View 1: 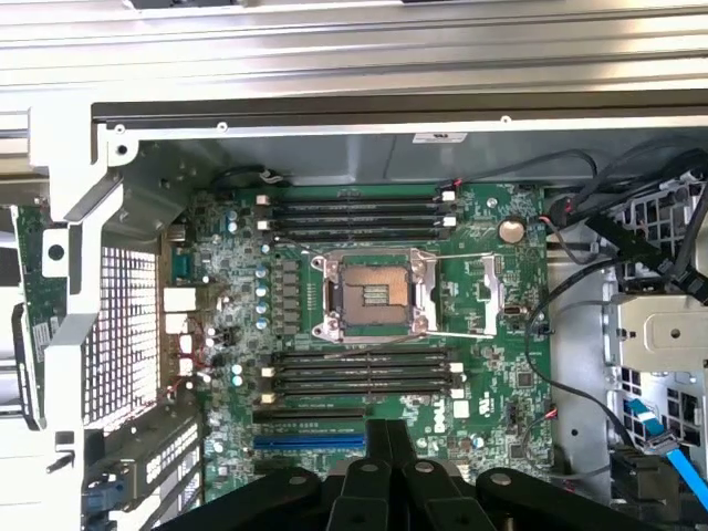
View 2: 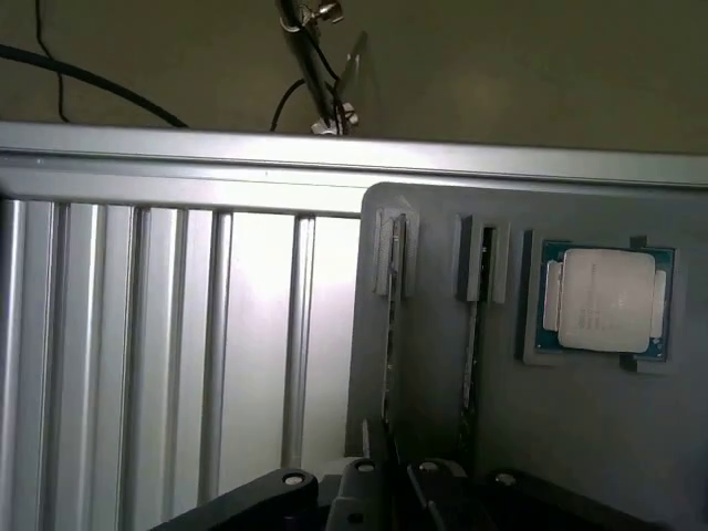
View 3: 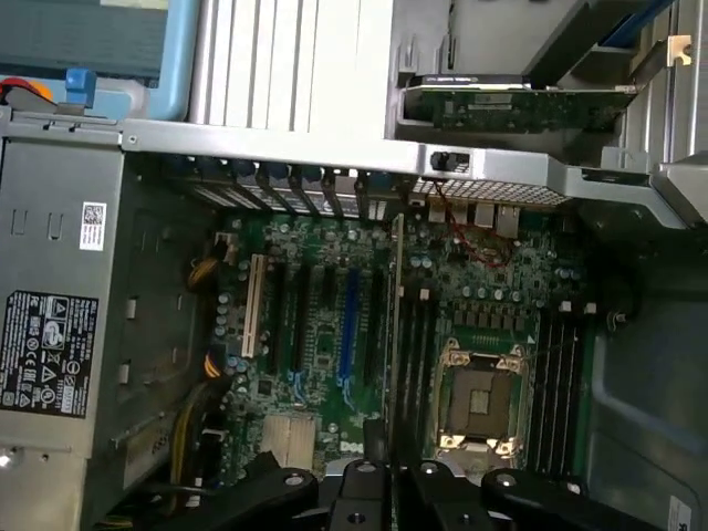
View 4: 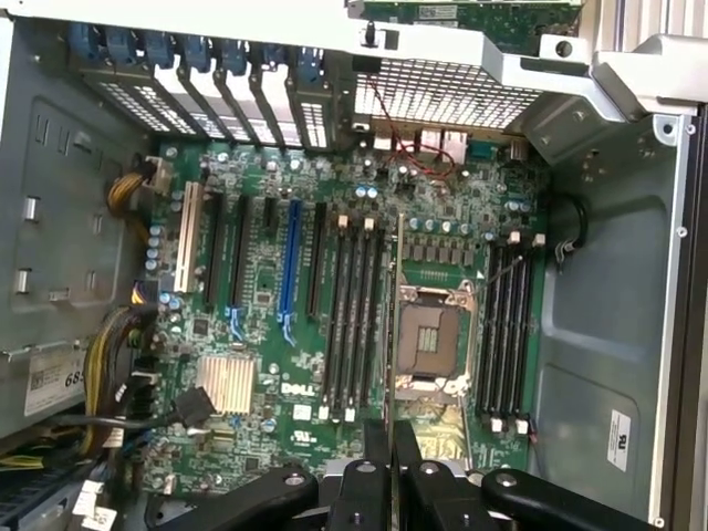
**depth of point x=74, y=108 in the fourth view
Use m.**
0.25

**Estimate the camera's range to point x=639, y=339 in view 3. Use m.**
0.31

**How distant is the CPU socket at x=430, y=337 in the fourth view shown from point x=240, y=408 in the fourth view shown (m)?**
0.16

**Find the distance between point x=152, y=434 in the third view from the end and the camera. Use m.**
0.21

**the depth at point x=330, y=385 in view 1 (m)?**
0.35

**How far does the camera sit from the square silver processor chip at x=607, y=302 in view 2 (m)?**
0.18

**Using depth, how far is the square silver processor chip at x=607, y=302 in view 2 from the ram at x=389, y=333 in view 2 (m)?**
0.09

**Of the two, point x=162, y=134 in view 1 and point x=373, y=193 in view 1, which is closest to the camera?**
point x=162, y=134 in view 1

